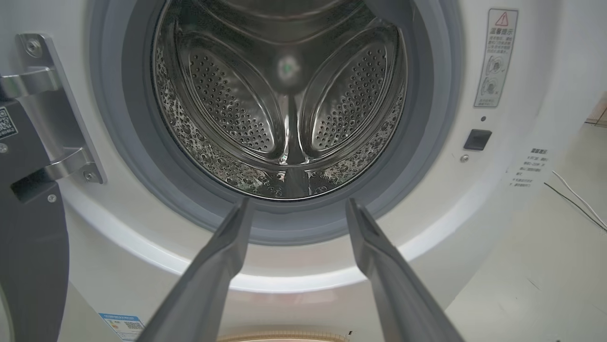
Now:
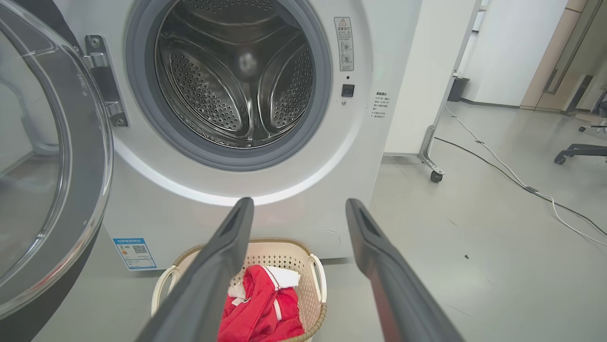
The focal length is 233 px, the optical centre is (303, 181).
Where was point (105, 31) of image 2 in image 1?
[51, 28]
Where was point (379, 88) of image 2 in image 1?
[537, 142]
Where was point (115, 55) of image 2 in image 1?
[72, 71]
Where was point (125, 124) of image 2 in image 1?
[98, 180]
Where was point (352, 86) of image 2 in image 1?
[486, 134]
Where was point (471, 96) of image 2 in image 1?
hidden
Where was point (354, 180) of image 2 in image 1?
[446, 264]
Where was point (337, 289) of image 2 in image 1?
out of view
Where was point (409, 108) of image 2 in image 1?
hidden
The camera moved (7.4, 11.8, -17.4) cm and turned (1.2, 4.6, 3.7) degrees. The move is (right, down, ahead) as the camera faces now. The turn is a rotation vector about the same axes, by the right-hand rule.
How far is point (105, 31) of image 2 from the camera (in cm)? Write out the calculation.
Match in image 1: (51, 28)
Lens distortion: too large to triangulate
Estimated depth ≈ 32.5 cm
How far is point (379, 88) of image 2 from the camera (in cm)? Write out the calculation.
Match in image 1: (537, 142)
Lens distortion: too large to triangulate
Estimated depth ≈ 41.2 cm
